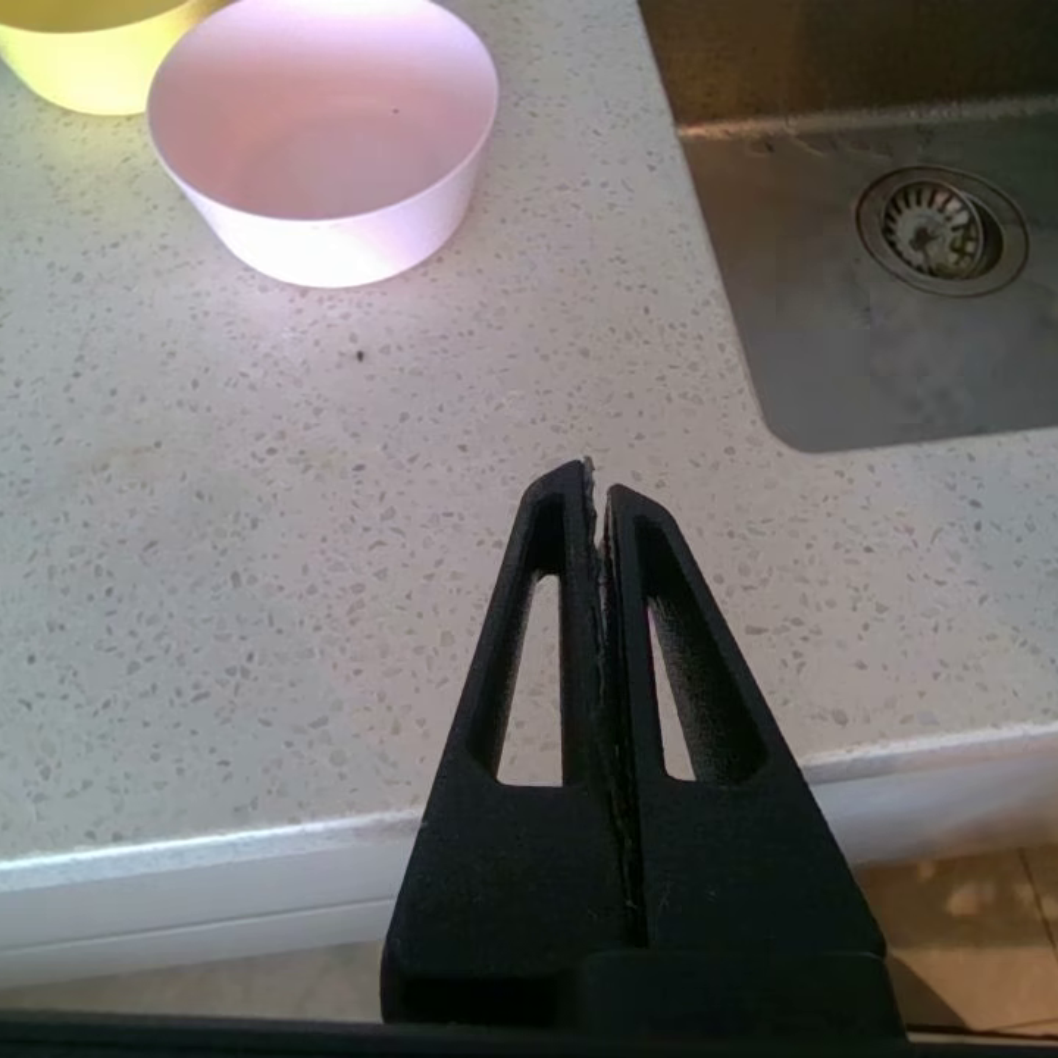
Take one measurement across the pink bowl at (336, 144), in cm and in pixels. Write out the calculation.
Physical size: about 11.5 cm
Edges: (153, 144), (485, 144)
Size in the image = 485 - 153 = 332 px
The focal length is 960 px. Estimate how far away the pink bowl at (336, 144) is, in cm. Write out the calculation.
Depth = focal length * physical size / size in the image = 960 * 11.5 / 332 = 33.3 cm
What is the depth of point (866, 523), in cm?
30.0
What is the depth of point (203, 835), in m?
0.267
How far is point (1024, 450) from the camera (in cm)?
30.6
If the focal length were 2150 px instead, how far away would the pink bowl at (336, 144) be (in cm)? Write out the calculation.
Depth = focal length * physical size / size in the image = 2150 * 11.5 / 332 = 74.5 cm
